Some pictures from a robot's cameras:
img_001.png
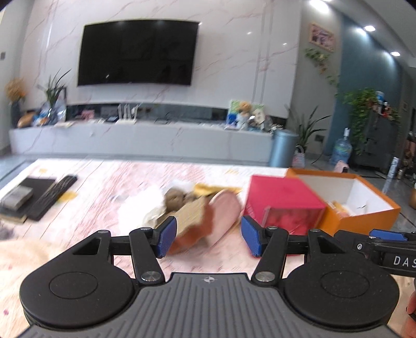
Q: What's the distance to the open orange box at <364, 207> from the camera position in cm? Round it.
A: around 45cm
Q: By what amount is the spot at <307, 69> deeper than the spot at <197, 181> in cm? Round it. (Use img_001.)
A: around 132cm
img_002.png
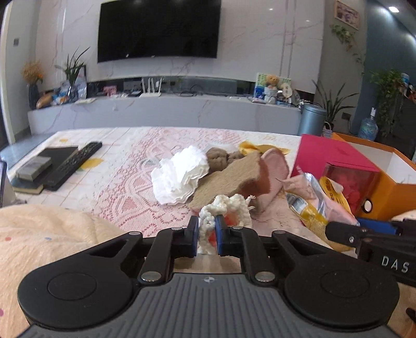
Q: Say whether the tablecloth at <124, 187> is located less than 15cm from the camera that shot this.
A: no
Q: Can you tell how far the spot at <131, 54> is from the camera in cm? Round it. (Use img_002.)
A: around 150cm
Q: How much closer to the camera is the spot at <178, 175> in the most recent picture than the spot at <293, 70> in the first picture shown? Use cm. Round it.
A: 155cm
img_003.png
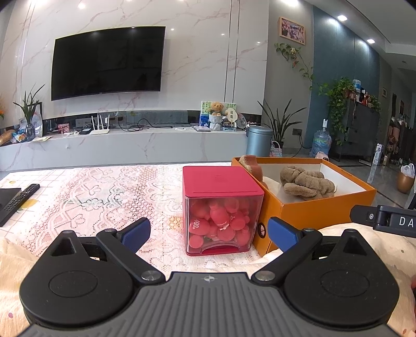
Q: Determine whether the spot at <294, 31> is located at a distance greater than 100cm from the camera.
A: yes
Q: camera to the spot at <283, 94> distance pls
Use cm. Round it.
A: around 214cm
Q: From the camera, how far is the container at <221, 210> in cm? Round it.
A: around 28cm
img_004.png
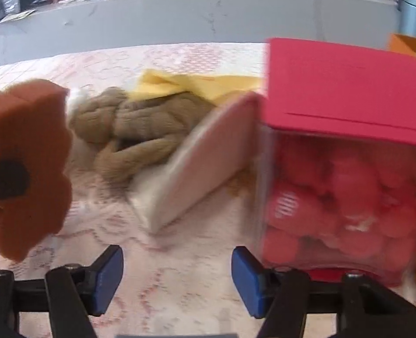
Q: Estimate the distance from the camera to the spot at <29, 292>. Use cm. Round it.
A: around 8cm
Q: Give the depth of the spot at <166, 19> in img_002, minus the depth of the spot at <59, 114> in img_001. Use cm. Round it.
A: -27cm
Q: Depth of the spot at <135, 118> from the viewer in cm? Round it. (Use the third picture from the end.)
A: around 171cm
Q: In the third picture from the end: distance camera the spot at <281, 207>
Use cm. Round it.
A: around 32cm
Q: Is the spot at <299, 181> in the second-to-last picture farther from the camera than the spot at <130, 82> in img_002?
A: no
